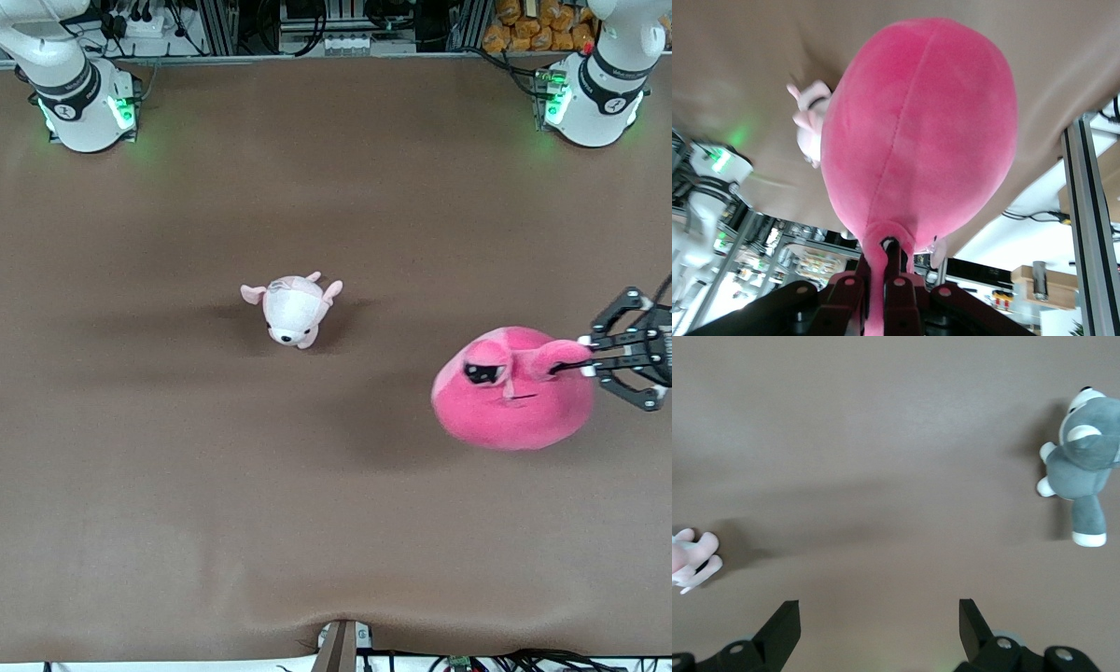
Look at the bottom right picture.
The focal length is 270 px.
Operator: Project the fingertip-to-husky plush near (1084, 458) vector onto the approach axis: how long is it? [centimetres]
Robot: I'd say 28.1 cm.
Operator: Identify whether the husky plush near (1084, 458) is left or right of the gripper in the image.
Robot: Right for the husky plush near (1084, 458).
